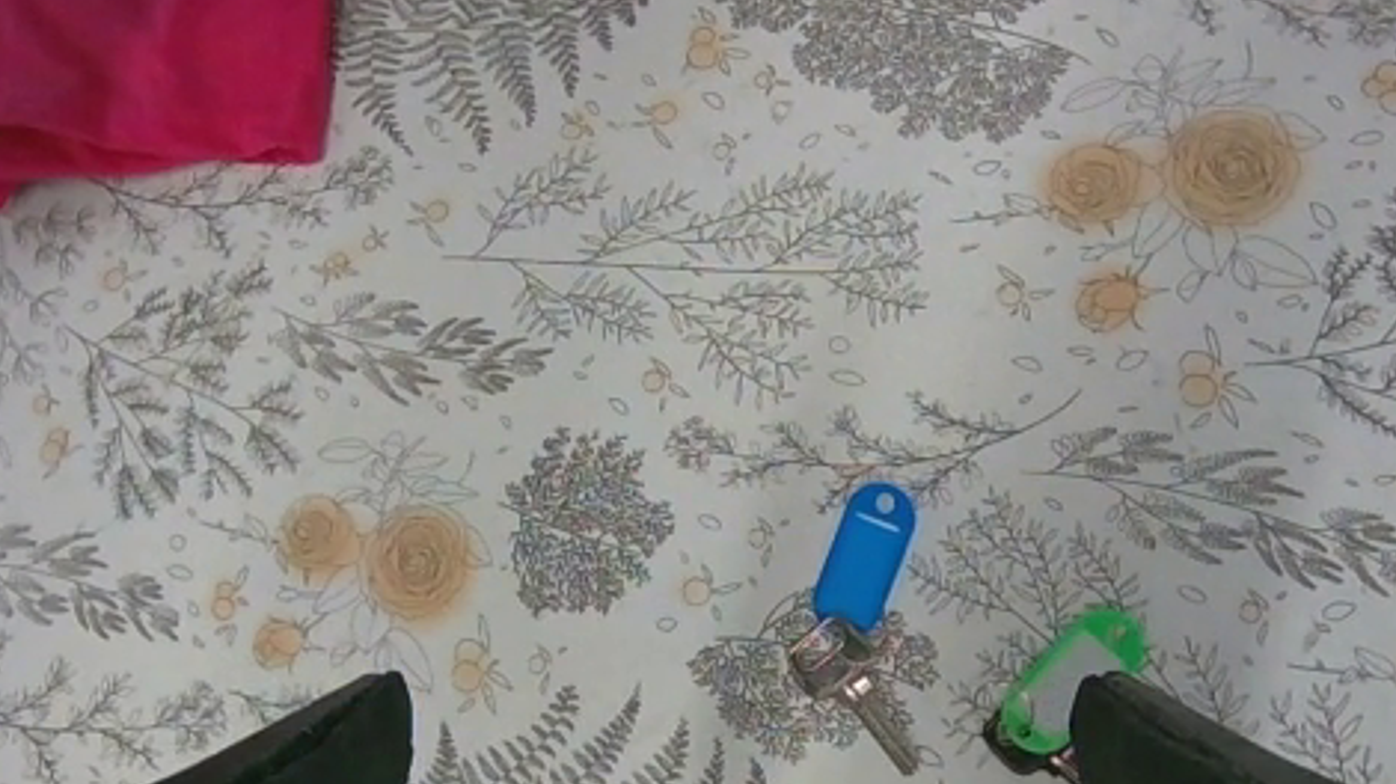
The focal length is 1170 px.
To decrease the gap between the blue plastic tag at pixel (880, 518) and the green tag at pixel (1106, 642) by moving only the blue plastic tag at pixel (880, 518), do I sweep it right or left in the image? Answer in JSON.
=> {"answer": "right"}
If you pan a magnifier upward starting at the photo's bottom edge, which of the blue plastic tag at pixel (880, 518) or the green tag at pixel (1106, 642) does it pass over first? Answer in JSON.
=> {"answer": "the green tag"}
Would nudging the blue plastic tag at pixel (880, 518) rightward in the camera's view give it more room from the green tag at pixel (1106, 642)? Answer in JSON.
=> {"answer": "no"}
With y growing downward, would a filter keeping objects whose y is greater than the y of the green tag at pixel (1106, 642) keep the blue plastic tag at pixel (880, 518)? Answer in JSON.
=> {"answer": "no"}
